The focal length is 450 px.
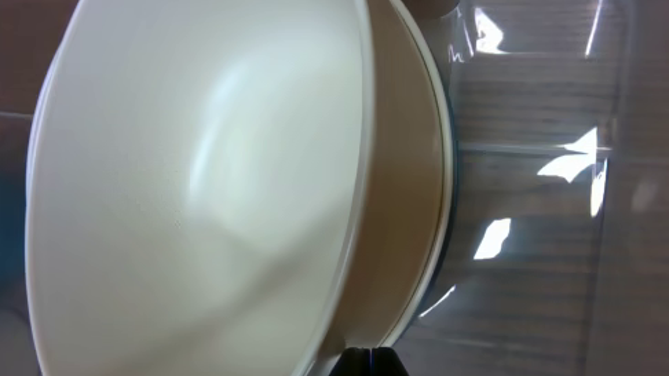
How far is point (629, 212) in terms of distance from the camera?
173 millimetres

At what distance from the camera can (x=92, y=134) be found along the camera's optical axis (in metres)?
0.19

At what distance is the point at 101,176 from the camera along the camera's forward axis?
0.19 metres

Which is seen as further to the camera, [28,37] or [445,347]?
[28,37]

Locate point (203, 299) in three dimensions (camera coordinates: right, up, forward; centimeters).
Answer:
(-5.4, -4.7, 18.7)

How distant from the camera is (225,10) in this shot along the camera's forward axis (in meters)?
0.18

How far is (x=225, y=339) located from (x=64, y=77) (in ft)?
0.39

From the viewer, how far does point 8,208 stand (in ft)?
1.09

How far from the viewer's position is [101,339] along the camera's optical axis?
0.17 meters

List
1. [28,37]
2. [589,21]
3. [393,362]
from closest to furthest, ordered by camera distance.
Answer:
[393,362]
[589,21]
[28,37]

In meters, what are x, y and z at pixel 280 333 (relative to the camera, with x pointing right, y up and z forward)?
(-0.021, -0.057, 0.173)

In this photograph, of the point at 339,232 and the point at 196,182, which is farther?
the point at 196,182

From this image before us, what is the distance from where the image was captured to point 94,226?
0.18 metres

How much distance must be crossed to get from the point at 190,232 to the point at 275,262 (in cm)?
4.1

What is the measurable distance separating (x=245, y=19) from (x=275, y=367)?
13.6 cm

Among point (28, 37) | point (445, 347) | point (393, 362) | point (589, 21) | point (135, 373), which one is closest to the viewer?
point (393, 362)

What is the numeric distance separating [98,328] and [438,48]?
7.15 inches

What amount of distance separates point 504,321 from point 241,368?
0.11 metres

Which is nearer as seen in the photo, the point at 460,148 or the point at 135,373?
the point at 135,373

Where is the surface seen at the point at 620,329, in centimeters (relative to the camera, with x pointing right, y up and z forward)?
(11.7, -5.8, 17.2)

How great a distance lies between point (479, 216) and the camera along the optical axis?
0.20 m

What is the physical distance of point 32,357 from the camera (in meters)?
0.32

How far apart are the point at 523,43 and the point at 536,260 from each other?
3.70 inches
